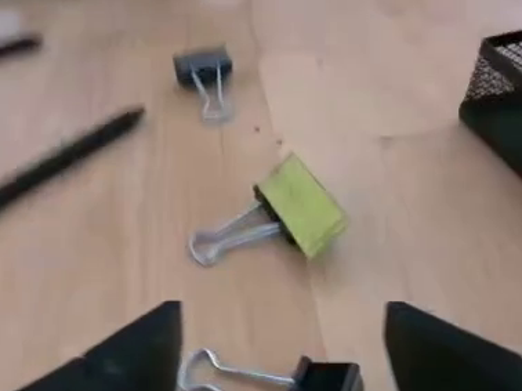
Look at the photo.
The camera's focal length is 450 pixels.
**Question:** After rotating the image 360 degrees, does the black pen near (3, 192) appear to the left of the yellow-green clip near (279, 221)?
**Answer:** Yes

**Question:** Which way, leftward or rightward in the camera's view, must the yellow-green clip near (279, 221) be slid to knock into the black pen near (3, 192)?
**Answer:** Leftward

